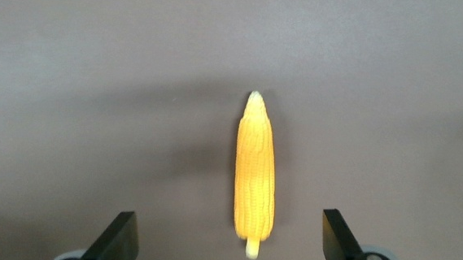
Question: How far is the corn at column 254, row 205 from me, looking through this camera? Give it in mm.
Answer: Approximately 367 mm.

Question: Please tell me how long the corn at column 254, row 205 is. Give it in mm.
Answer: Best guess, 215 mm.

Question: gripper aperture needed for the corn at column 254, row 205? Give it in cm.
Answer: Something like 4.5 cm.

